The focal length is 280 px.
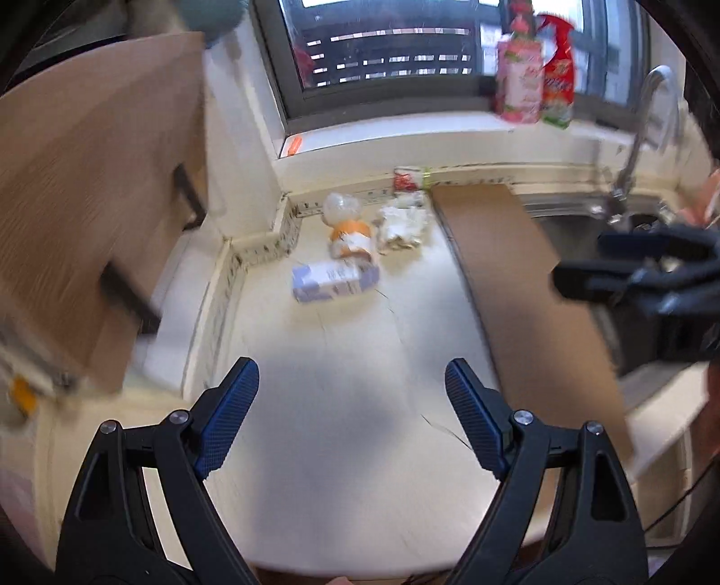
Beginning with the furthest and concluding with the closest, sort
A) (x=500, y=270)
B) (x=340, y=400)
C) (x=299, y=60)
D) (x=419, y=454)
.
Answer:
(x=299, y=60), (x=500, y=270), (x=340, y=400), (x=419, y=454)

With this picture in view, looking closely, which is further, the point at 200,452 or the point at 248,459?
the point at 248,459

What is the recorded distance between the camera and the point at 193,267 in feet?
1.150

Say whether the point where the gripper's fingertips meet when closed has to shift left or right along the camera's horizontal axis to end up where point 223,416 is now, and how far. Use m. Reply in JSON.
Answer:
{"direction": "left", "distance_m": 0.045}

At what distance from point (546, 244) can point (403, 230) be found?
0.241 m

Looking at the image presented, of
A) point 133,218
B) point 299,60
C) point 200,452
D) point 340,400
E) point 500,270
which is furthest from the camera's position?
point 299,60

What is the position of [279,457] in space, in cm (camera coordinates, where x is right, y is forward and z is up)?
(-8.6, 26.4, -18.9)

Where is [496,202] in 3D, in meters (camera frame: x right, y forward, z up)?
(0.256, 0.451, 0.158)

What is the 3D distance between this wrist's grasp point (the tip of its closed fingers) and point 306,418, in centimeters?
20.3

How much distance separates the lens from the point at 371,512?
217 mm

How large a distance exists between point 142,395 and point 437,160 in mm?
618

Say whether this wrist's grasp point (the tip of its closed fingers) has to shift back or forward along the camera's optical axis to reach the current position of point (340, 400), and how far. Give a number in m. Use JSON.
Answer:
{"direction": "forward", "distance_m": 0.168}

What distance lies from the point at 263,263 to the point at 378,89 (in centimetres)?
43.0

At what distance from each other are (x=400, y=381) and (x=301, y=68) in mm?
617

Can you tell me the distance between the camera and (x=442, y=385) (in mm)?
288

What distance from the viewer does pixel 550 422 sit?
0.227 metres

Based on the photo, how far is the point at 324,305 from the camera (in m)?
0.384

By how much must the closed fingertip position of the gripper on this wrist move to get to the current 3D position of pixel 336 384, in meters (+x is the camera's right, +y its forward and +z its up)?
(-0.022, 0.181, -0.076)

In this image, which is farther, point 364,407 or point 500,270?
point 500,270

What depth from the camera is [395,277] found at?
0.392 m

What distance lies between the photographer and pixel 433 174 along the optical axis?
0.481 m

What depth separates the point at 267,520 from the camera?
21.7cm

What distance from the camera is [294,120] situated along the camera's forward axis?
0.499 meters

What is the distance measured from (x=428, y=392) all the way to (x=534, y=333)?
15.3 cm

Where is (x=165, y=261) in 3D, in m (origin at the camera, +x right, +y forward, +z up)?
(-0.210, 0.257, 0.030)

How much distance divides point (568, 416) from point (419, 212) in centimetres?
37.0

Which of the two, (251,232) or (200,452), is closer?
(200,452)
